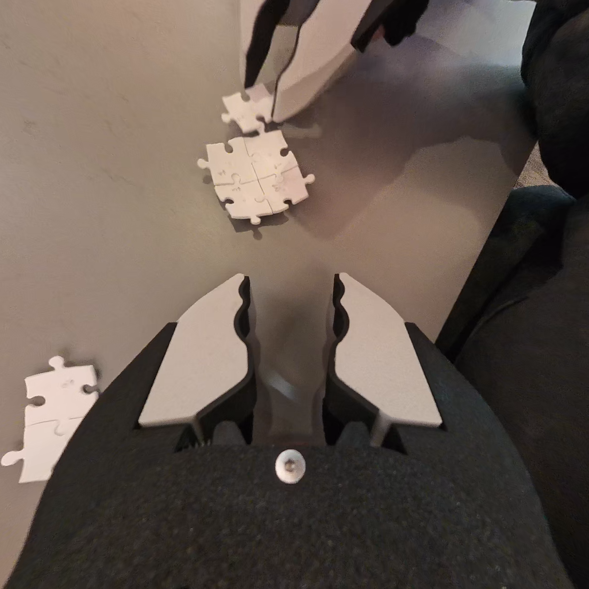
Between the spot at pixel <69, 555> and the spot at pixel <16, 249>, which is further from where the shot was taken?

The spot at pixel <16, 249>

The spot at pixel <119, 310>: more than 2 inches from the lens or not?

Yes

Distance of the spot at pixel <189, 413> from the lens?

2.5 inches

Let me know whether the spot at pixel <305, 259> is farther from the camera than 3 inches.

Yes

The spot at pixel <191, 357> — depth?

3.0 inches

The spot at pixel <148, 313> is less than 8.3 inches from camera, true?

Yes

